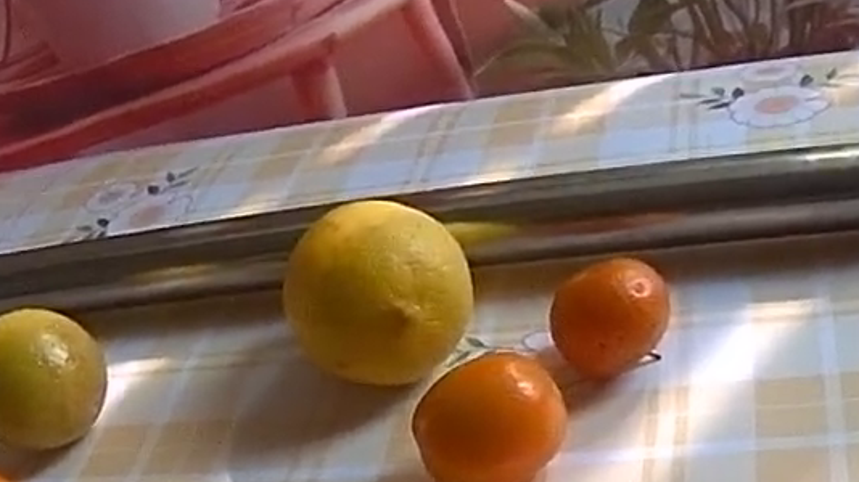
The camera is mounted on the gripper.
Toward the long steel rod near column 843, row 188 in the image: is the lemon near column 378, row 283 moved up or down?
up
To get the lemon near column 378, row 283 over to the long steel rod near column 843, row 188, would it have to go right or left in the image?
right
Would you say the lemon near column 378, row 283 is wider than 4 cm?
Yep.
